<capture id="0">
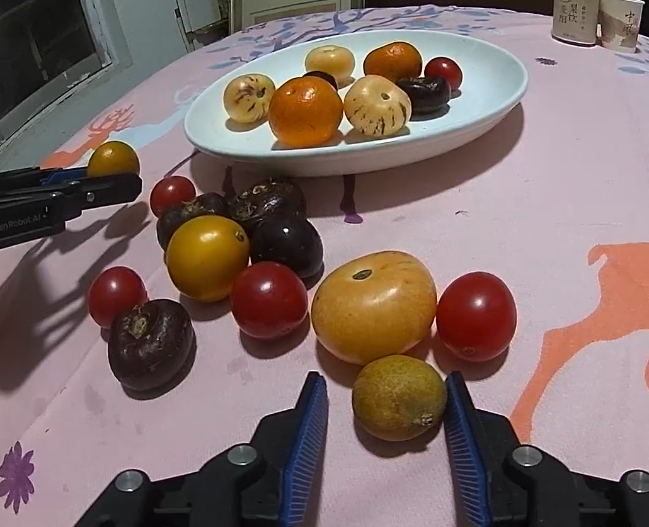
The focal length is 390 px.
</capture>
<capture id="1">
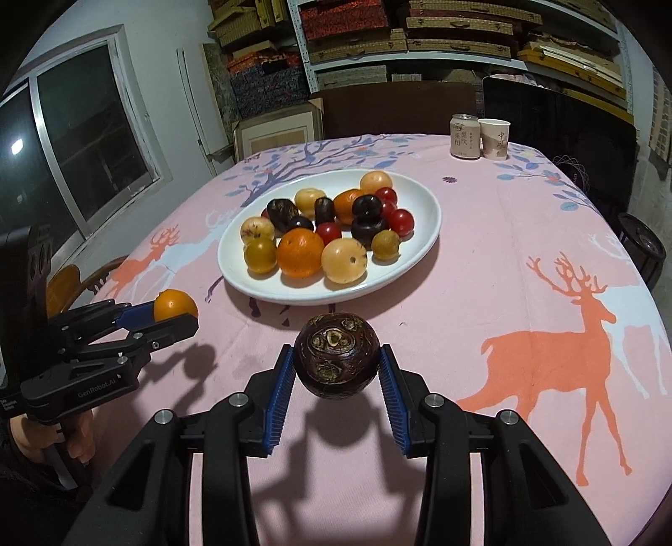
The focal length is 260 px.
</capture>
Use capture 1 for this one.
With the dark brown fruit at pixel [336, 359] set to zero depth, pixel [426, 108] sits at 926 millimetres.
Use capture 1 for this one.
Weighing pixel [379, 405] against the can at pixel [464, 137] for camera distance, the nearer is pixel [379, 405].
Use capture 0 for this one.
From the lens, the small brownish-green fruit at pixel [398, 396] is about 104 millimetres away.
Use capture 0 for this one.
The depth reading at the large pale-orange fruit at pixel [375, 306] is 120 millimetres.
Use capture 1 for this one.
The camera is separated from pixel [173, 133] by 1091 millimetres.
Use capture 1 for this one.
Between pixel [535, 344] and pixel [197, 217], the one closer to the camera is pixel [535, 344].
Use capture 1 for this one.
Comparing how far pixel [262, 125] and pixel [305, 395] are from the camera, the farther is pixel [262, 125].
